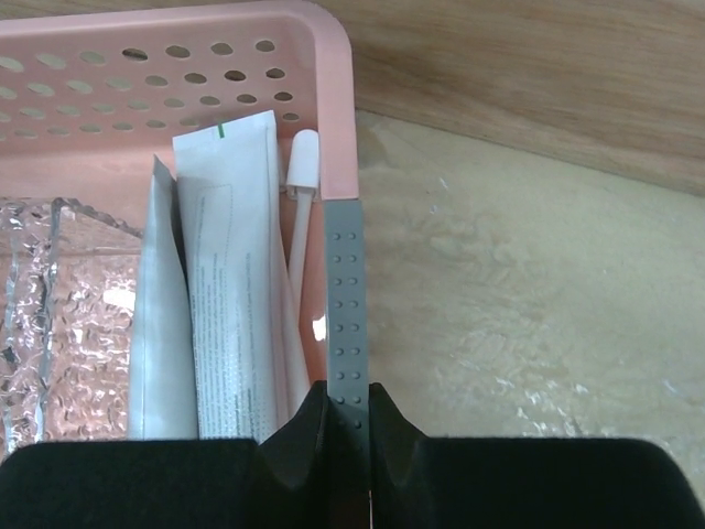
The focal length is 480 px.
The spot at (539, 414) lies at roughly 0.203m from the camera.
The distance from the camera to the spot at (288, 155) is 0.203m.
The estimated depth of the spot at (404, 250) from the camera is 0.217m.
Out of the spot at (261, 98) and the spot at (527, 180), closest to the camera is the spot at (261, 98).
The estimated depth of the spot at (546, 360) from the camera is 0.207m.
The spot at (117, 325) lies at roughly 0.204m from the camera.
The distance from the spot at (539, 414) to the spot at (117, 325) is 0.185m.
